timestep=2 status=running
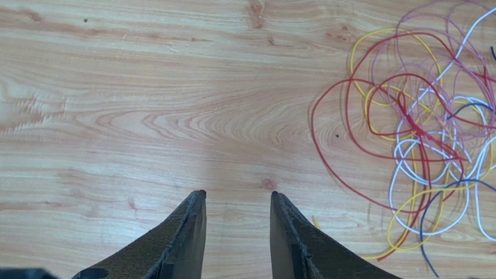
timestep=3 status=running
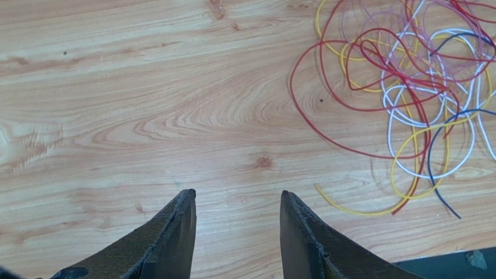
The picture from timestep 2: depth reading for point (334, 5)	40.2 centimetres
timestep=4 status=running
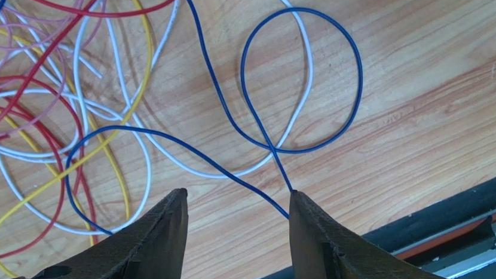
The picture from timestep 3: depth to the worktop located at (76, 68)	39.8 centimetres
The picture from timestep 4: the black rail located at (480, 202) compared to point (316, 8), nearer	Point (316, 8)
